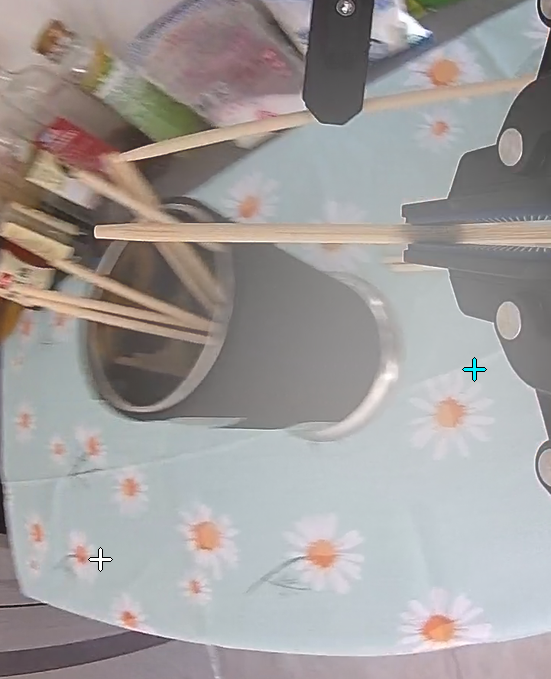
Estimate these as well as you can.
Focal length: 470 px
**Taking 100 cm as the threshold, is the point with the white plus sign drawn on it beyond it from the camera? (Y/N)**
N.

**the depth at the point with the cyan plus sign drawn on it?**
27.9 cm.

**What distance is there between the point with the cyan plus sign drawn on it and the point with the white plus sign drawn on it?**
42.1 cm.

